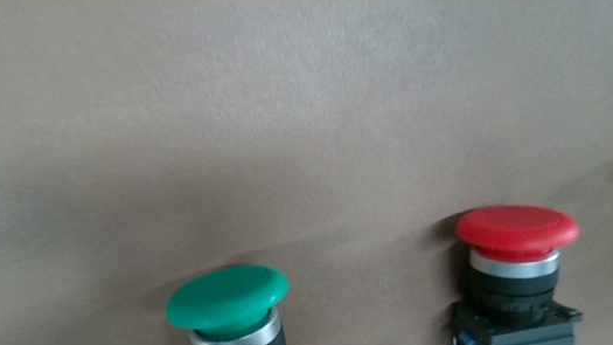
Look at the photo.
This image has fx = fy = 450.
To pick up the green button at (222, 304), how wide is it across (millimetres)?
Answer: Close to 37 millimetres.
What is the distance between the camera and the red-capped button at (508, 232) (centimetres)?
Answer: Depth: 15.1 centimetres.
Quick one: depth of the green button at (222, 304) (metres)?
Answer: Depth: 0.133 metres.
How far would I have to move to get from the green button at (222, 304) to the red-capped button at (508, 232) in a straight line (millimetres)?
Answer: It comes to 97 millimetres.
